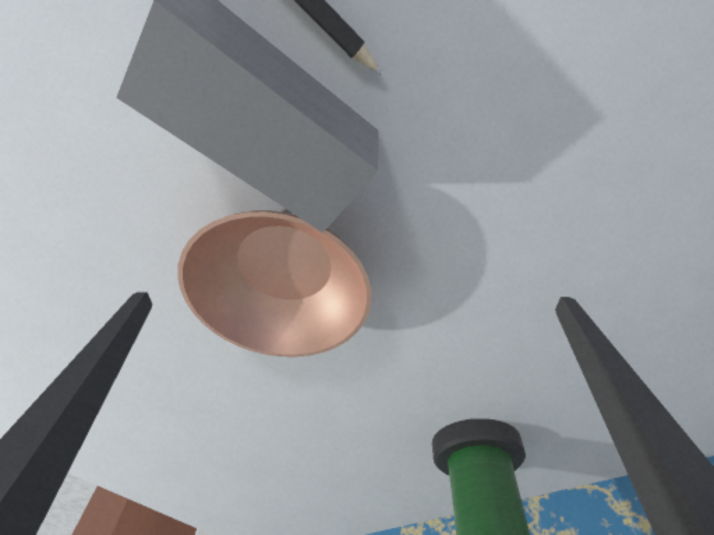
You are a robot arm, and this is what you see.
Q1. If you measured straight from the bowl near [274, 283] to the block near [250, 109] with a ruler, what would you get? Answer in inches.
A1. 5.8

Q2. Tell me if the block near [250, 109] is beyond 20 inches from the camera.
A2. No.

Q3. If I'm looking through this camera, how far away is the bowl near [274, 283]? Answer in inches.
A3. 11.6

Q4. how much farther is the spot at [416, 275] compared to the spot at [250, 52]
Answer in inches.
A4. 4.4

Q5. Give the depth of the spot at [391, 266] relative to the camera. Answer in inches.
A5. 11.2

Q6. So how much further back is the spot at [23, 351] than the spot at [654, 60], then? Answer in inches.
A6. 6.6

